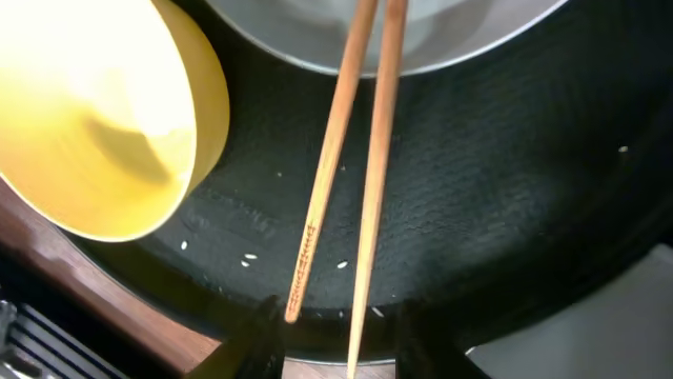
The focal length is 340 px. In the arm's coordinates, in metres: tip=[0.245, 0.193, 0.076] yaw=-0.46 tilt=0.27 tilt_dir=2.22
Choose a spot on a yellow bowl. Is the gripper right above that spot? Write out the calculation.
Yellow bowl: pixel (116, 98)
Going straight down, the gripper lands at: (372, 210)
Error right in the picture ≈ -0.141 m
Error up in the picture ≈ 0.053 m
Picture right, in the arm's axes = (cos(yaw), sin(yaw)) = (cos(-0.46), sin(-0.46)) = (0.896, -0.444)
Picture up, in the arm's axes = (-sin(yaw), cos(yaw)) = (0.444, 0.896)
Move = error right * picture right + error up * picture up = -0.141 * (0.896, -0.444) + 0.053 * (0.444, 0.896) = (-0.103, 0.110) m
New position = tip + move = (0.245, 0.193) + (-0.103, 0.110) = (0.142, 0.303) m
Distance to move = sqrt((-0.103)^2 + 0.110^2) = 0.151 m
Lined up (within 0.02 m)? 0.151 >= 0.02, so no
